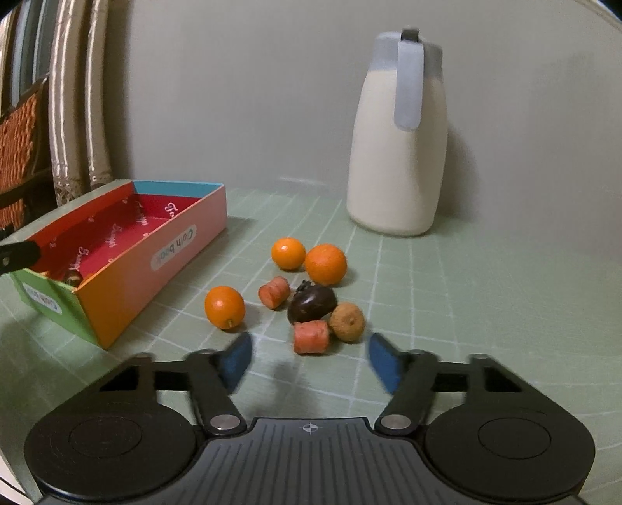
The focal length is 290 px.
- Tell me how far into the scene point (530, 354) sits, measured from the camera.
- 19.1 centimetres
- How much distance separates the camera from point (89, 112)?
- 49.0 centimetres
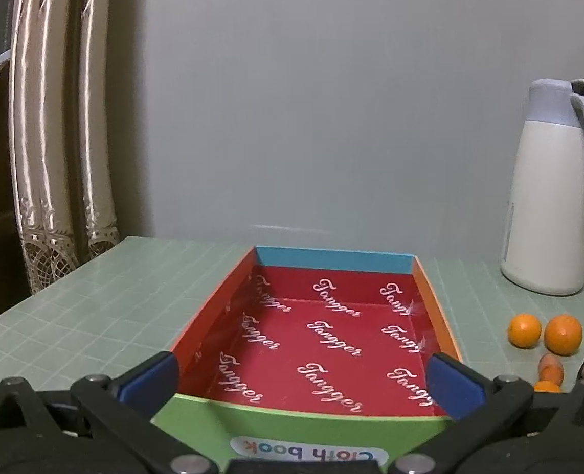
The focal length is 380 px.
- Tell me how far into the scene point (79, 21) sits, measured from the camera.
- 52.1 centimetres
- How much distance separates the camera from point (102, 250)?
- 61.7 centimetres
